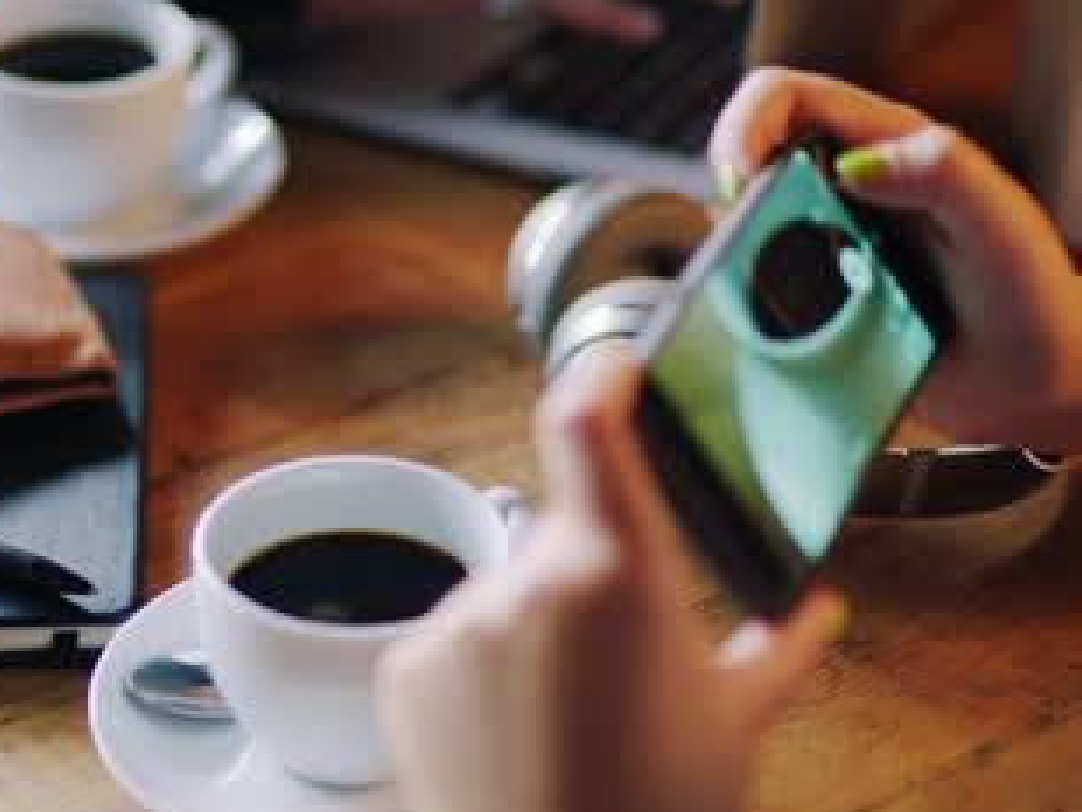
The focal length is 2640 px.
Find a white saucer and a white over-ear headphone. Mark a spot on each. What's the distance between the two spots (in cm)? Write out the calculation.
White saucer: pixel (131, 232), depth ≈ 93.4 cm
White over-ear headphone: pixel (642, 264), depth ≈ 81.6 cm
Gap across the image ≈ 16.5 cm
Depth gap = 93.4 - 81.6 = 11.8 cm
Distance = √(gap across the image² + depth gap²) = √(16.5² + 11.8²) = 20.3 cm
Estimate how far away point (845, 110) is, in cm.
72.4
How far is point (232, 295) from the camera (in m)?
0.909
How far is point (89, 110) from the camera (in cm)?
88.6
